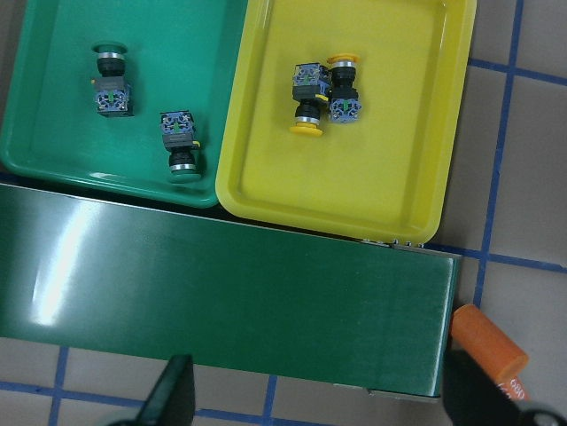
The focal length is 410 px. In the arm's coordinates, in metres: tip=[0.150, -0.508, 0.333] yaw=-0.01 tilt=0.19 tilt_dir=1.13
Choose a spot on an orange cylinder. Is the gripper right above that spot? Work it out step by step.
Orange cylinder: pixel (491, 348)
Going straight down, the gripper lands at: (277, 285)
Offset right in the image ~ 0.230 m
Offset up in the image ~ -0.076 m
Image right, in the arm's axes = (cos(yaw), sin(yaw)) = (cos(-0.01), sin(-0.01)) = (1.000, -0.010)
Image up, in the arm's axes = (-sin(yaw), cos(yaw)) = (0.010, 1.000)
Move = offset right * image right + offset up * image up = 0.230 * (1.000, -0.010) + (-0.076) * (0.010, 1.000) = (0.229, -0.078) m
New position = tip + move = (0.150, -0.508) + (0.229, -0.078) = (0.379, -0.586) m
Length of the move = sqrt(0.229**2 + (-0.078)**2) = 0.242 m
Lined up (within 0.02 m)? 0.242 >= 0.02, so no
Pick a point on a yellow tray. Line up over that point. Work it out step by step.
Yellow tray: pixel (368, 179)
Going straight down, the gripper lands at: (277, 285)
Offset right in the image ~ 0.116 m
Offset up in the image ~ 0.117 m
Image right, in the arm's axes = (cos(yaw), sin(yaw)) = (cos(-0.01), sin(-0.01)) = (1.000, -0.010)
Image up, in the arm's axes = (-sin(yaw), cos(yaw)) = (0.010, 1.000)
Move = offset right * image right + offset up * image up = 0.116 * (1.000, -0.010) + 0.117 * (0.010, 1.000) = (0.117, 0.116) m
New position = tip + move = (0.150, -0.508) + (0.117, 0.116) = (0.267, -0.392) m
Length of the move = sqrt(0.117**2 + 0.116**2) = 0.165 m
Already lined up (within 0.02 m)? 0.165 >= 0.02, so no
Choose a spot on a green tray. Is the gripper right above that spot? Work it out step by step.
Green tray: pixel (182, 43)
Going straight down, the gripper lands at: (277, 285)
Offset right in the image ~ -0.105 m
Offset up in the image ~ 0.280 m
Image right, in the arm's axes = (cos(yaw), sin(yaw)) = (cos(-0.01), sin(-0.01)) = (1.000, -0.010)
Image up, in the arm's axes = (-sin(yaw), cos(yaw)) = (0.010, 1.000)
Move = offset right * image right + offset up * image up = -0.105 * (1.000, -0.010) + 0.280 * (0.010, 1.000) = (-0.102, 0.281) m
New position = tip + move = (0.150, -0.508) + (-0.102, 0.281) = (0.048, -0.227) m
Length of the move = sqrt((-0.102)**2 + 0.281**2) = 0.299 m
Lined up (within 0.02 m)? 0.299 >= 0.02, so no
